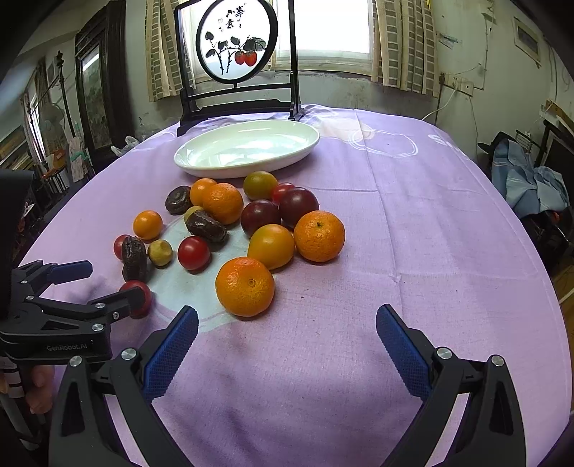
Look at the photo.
Question: Cropping away the half of the image with the red cherry tomato near (194,253), which half would be kept, right or left?
Answer: right

Question: If the two vertical halves of the frame changed places, would the red cherry tomato near (194,253) be found to the left of the centre line?
Answer: no

